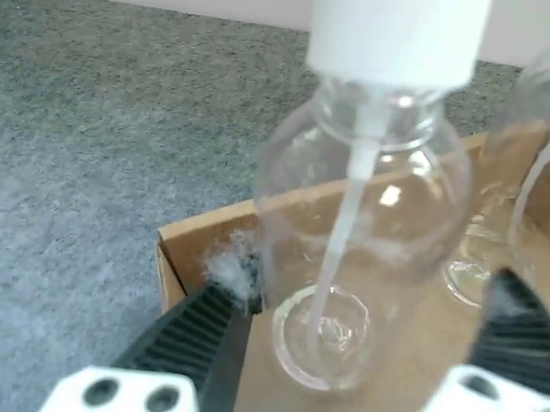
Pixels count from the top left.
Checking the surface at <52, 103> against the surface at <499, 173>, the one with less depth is the surface at <499, 173>.
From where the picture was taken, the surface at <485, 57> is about 25.7 centimeters away.
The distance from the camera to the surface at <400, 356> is 13.9 centimeters.
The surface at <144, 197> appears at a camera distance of 19.3 centimeters.
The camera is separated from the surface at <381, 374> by 13.6 centimeters.
